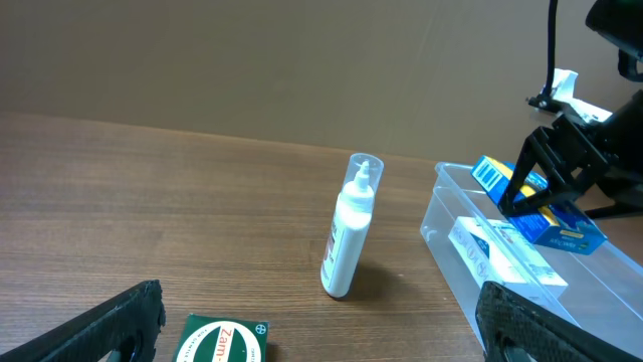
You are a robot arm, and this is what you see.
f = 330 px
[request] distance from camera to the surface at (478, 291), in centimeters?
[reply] I'd estimate 30.4 cm.
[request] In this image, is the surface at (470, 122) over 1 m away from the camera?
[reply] No
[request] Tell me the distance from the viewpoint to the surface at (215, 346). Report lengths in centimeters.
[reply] Looks like 22.3 cm.
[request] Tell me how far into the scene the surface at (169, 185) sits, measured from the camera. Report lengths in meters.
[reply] The camera is 0.419 m from the surface at (169, 185).
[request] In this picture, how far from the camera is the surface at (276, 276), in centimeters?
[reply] Its depth is about 32.6 cm.
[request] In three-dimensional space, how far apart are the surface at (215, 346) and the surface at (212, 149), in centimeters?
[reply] Straight line: 36.2 cm.
